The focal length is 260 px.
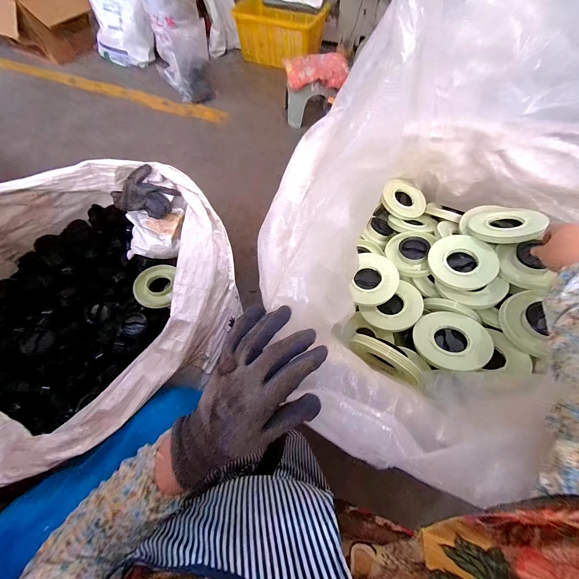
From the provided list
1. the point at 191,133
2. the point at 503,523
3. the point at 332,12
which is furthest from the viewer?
the point at 332,12

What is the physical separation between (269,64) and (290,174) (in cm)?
216.3

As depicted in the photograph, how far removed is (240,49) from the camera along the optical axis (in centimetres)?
201.6

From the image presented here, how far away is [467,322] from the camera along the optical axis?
1.713 ft

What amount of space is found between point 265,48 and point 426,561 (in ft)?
8.854

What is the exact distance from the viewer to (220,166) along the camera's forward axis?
164.6 centimetres

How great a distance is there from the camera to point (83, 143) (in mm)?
1479

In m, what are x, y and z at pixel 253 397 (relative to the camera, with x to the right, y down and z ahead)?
(-0.033, 0.098, 0.235)

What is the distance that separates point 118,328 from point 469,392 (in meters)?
0.785

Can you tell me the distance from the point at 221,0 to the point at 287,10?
490 mm

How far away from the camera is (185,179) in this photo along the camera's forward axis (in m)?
0.717

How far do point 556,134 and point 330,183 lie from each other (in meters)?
0.549

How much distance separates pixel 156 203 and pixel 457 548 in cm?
83.1

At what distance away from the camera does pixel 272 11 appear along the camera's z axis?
6.320ft

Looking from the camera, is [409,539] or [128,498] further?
[128,498]

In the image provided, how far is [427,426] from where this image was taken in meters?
0.319

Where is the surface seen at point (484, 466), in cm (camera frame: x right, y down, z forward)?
(19.1, 17.3, 25.4)

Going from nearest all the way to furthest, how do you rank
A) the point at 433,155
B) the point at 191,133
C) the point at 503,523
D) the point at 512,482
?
the point at 503,523 → the point at 512,482 → the point at 433,155 → the point at 191,133

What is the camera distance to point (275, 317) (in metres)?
0.274

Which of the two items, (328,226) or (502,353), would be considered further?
(502,353)

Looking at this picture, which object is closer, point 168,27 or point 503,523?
point 503,523

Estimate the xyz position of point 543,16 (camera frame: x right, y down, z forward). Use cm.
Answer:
(38.2, -41.0, 38.9)

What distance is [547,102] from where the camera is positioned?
448mm
